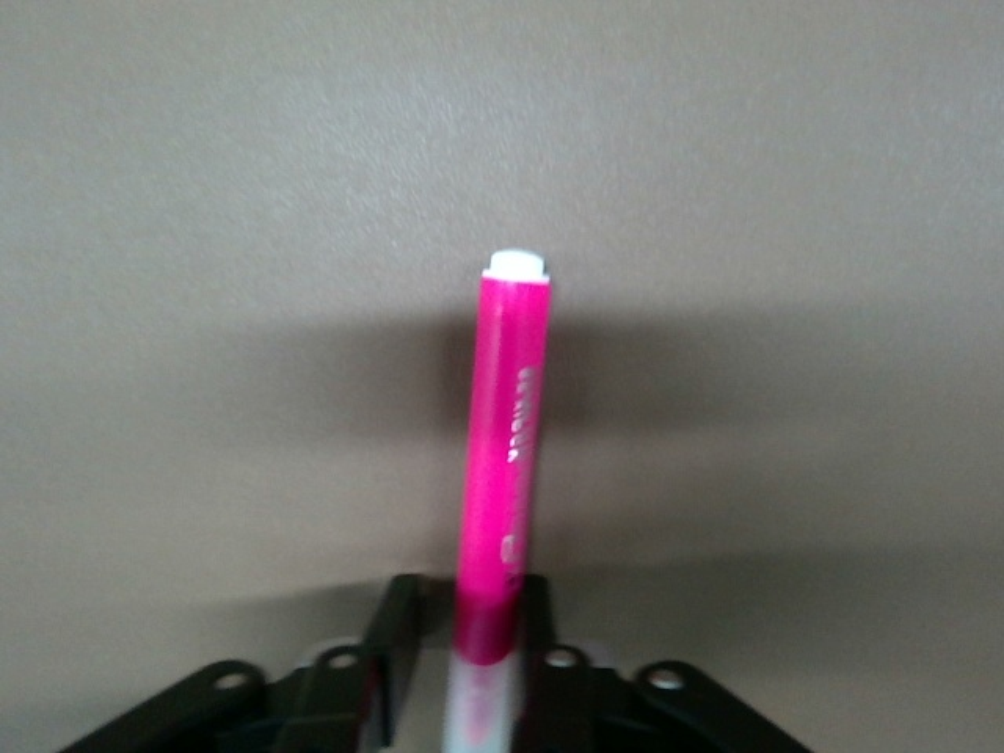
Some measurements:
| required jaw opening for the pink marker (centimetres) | 1.4 |
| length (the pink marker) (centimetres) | 9.0 |
